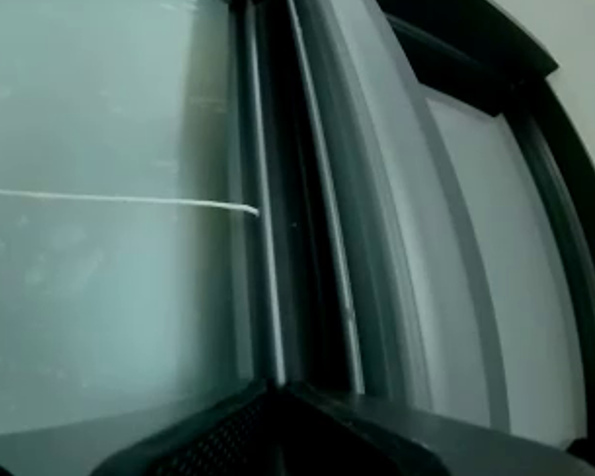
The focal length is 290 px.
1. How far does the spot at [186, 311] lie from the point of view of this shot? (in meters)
0.162 m from the camera.
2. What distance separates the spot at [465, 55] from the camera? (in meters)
Maybe 0.491 m.
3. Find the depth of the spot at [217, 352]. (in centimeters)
Approximately 16.1 cm.
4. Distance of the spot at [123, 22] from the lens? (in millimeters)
221 mm.
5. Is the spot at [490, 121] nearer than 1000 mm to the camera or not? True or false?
True
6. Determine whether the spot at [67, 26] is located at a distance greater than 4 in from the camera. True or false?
True
